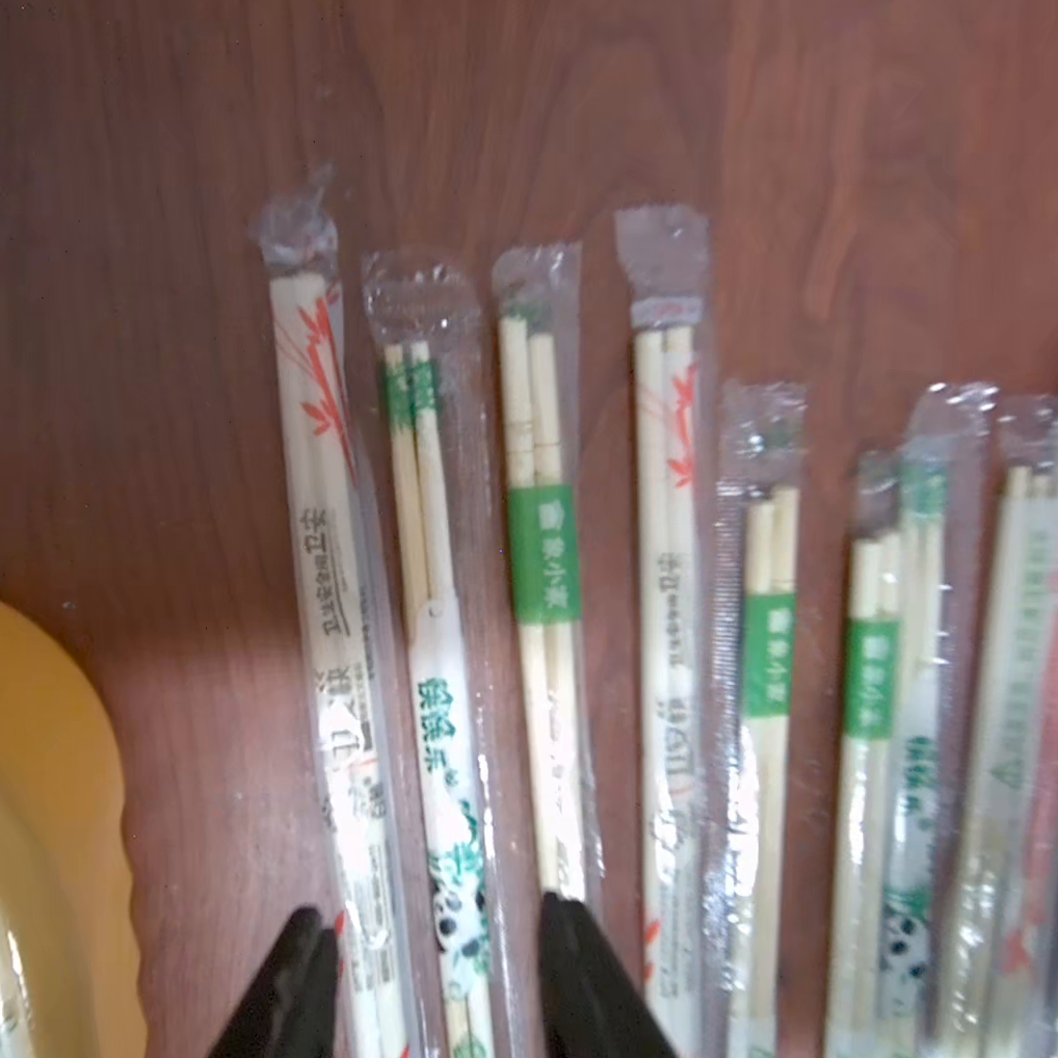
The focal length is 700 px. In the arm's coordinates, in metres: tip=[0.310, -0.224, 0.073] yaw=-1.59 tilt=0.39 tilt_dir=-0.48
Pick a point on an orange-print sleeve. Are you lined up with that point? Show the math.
Orange-print sleeve: at (324, 578)
Spot straight below the gripper: (399, 734)
Gap right in the image ≈ -0.016 m
Gap up in the image ≈ 0.034 m
Image right, in the arm's axes = (cos(yaw), sin(yaw)) = (cos(-1.59), sin(-1.59)) = (-0.019, -1.000)
Image up, in the arm's axes = (-sin(yaw), cos(yaw)) = (1.000, -0.019)
Move = gap right · image right + gap up · image up = -0.016 · (-0.019, -1.000) + 0.034 · (1.000, -0.019) = (0.034, 0.015) m
New position = tip + move = (0.310, -0.224) + (0.034, 0.015) = (0.344, -0.209) m
Distance to move = √(0.034² + 0.015²) = 0.037 m
Lined up (within 0.02 m)? 0.037 ≥ 0.02, so no
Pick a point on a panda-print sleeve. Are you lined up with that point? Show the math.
Panda-print sleeve: at (439, 708)
Spot straight below the gripper: (399, 734)
Gap right in the image ≈ 0.008 m
Gap up in the image ≈ 0.005 m
Image right, in the arm's axes = (cos(yaw), sin(yaw)) = (cos(-1.59), sin(-1.59)) = (-0.019, -1.000)
Image up, in the arm's axes = (-sin(yaw), cos(yaw)) = (1.000, -0.019)
Move = gap right · image right + gap up · image up = 0.008 · (-0.019, -1.000) + 0.005 · (1.000, -0.019) = (0.005, -0.008) m
New position = tip + move = (0.310, -0.224) + (0.005, -0.008) = (0.315, -0.232) m
Distance to move = √(0.005² + (-0.008)²) = 0.009 m
Lined up (within 0.02 m)? 0.009 < 0.02, so yes
